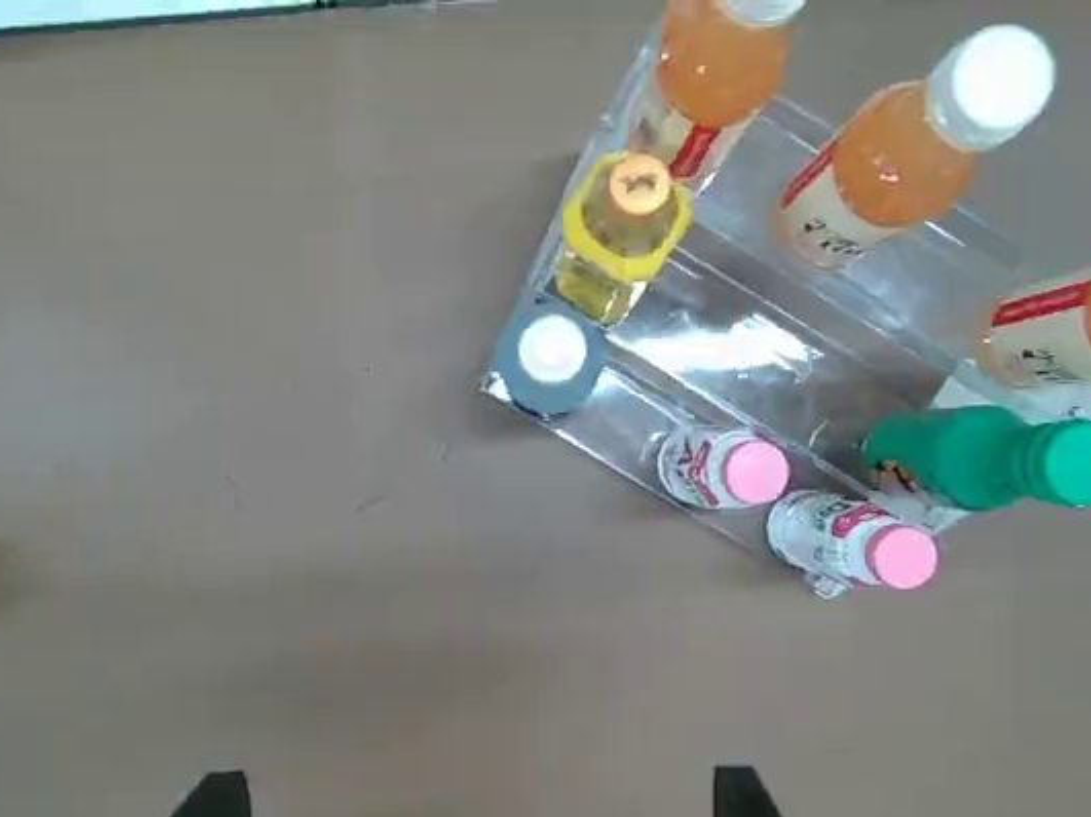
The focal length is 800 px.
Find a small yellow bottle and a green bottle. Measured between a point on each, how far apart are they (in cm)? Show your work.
Small yellow bottle: pixel (627, 214), depth: about 37.4 cm
Green bottle: pixel (962, 456), depth: about 46.6 cm
Offset across the image: about 23.5 cm
Depth offset = 46.6 - 37.4 = 9.2 cm
Distance = sqrt(offset across the image^2 + depth offset^2) = sqrt(23.5^2 + 9.2^2) = 25.2 cm
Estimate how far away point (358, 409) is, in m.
0.683
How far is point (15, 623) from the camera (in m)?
0.697
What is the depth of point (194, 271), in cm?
67.5
